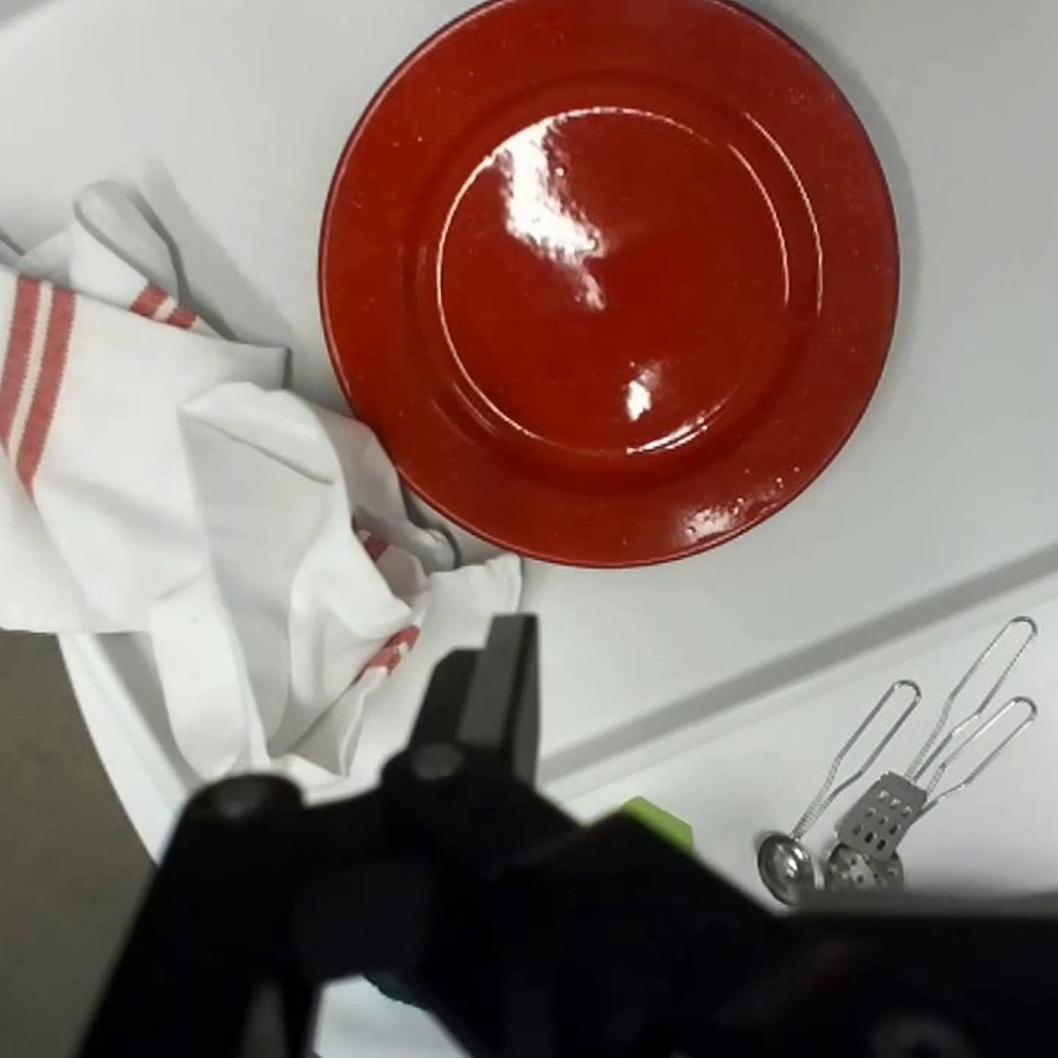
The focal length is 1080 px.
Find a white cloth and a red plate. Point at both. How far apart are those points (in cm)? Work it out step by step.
White cloth: pixel (182, 509), depth: about 49.2 cm
Red plate: pixel (613, 229), depth: about 48.5 cm
Offset in the image plane: about 23.3 cm
Depth offset = 49.2 - 48.5 = 0.7 cm
Straight-line distance = sqrt(offset in the image plane^2 + depth offset^2) = sqrt(23.3^2 + 0.7^2) = 23.3 cm
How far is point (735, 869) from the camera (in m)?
0.571
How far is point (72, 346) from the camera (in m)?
0.464
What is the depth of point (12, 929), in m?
1.432
